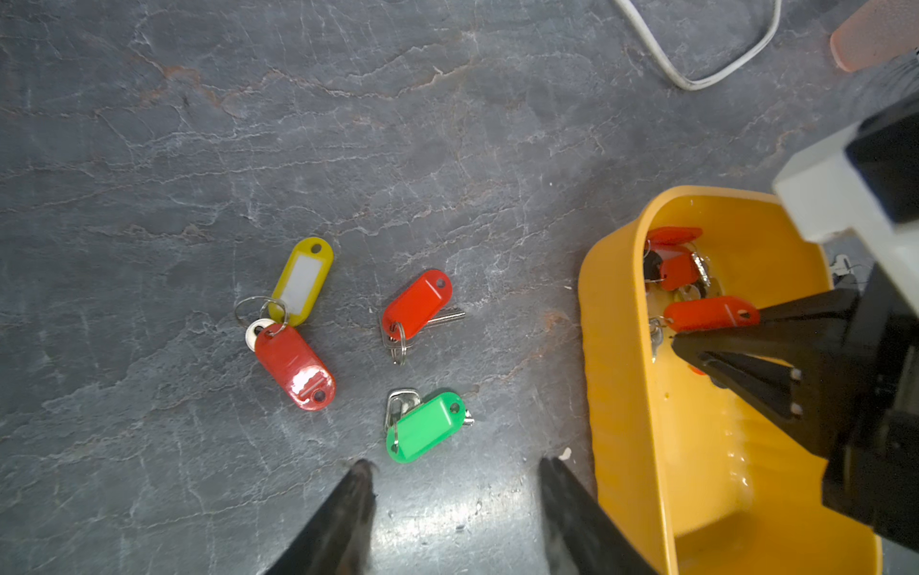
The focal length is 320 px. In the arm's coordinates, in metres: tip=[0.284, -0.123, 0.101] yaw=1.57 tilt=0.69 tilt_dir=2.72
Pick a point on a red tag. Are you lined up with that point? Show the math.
Red tag: at (288, 358)
Where the gripper would land if it went straight down: (404, 410)
Offset right in the image ≈ -0.061 m
Offset up in the image ≈ 0.029 m
Image right, in the arm's axes = (cos(yaw), sin(yaw)) = (cos(1.57), sin(1.57)) = (0.001, 1.000)
Image up, in the arm's axes = (-sin(yaw), cos(yaw)) = (-1.000, 0.001)
Move = offset right * image right + offset up * image up = -0.061 * (0.001, 1.000) + 0.029 * (-1.000, 0.001) = (-0.029, -0.061) m
Target = tip + move = (0.284, -0.123) + (-0.029, -0.061) = (0.255, -0.184) m
Length of the move = sqrt((-0.029)^2 + (-0.061)^2) = 0.068 m
Lined up (within 0.02 m)? 0.068 >= 0.02, so no
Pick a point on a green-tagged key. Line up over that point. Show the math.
Green-tagged key: at (419, 424)
Where the gripper would land if it went straight down: (404, 410)
Offset right in the image ≈ 0.008 m
Offset up in the image ≈ -0.008 m
Image right, in the arm's axes = (cos(yaw), sin(yaw)) = (cos(1.57), sin(1.57)) = (0.001, 1.000)
Image up, in the arm's axes = (-sin(yaw), cos(yaw)) = (-1.000, 0.001)
Move = offset right * image right + offset up * image up = 0.008 * (0.001, 1.000) + (-0.008) * (-1.000, 0.001) = (0.008, 0.008) m
Target = tip + move = (0.284, -0.123) + (0.008, 0.008) = (0.292, -0.115) m
Length of the move = sqrt(0.008^2 + 0.008^2) = 0.011 m
Lined up to begin with (within 0.02 m)? 0.011 < 0.02, so yes
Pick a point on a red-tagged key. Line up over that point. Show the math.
Red-tagged key: at (422, 300)
Where the gripper would land if it went straight down: (404, 410)
Offset right in the image ≈ 0.009 m
Offset up in the image ≈ 0.059 m
Image right, in the arm's axes = (cos(yaw), sin(yaw)) = (cos(1.57), sin(1.57)) = (0.001, 1.000)
Image up, in the arm's axes = (-sin(yaw), cos(yaw)) = (-1.000, 0.001)
Move = offset right * image right + offset up * image up = 0.009 * (0.001, 1.000) + 0.059 * (-1.000, 0.001) = (-0.059, 0.009) m
Target = tip + move = (0.284, -0.123) + (-0.059, 0.009) = (0.225, -0.114) m
Length of the move = sqrt((-0.059)^2 + 0.009^2) = 0.060 m
Lined up to begin with (within 0.02 m)? 0.060 >= 0.02, so no
